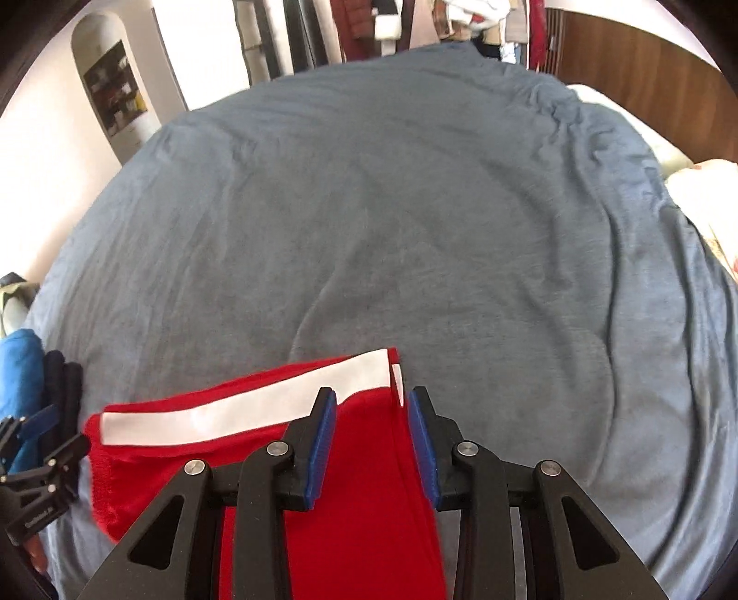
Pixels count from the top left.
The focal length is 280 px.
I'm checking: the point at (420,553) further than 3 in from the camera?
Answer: Yes.
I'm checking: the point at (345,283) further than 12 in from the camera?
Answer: No.
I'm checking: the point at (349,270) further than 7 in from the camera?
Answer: Yes.
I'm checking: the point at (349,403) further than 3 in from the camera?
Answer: Yes.
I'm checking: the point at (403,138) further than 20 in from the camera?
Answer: No.
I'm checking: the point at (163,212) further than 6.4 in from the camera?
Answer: Yes.
